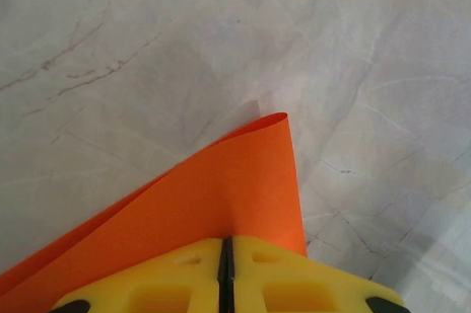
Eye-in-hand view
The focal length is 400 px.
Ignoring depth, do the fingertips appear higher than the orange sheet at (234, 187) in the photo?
no

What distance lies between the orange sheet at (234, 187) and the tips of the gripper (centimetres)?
1.9

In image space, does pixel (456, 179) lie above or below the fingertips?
above

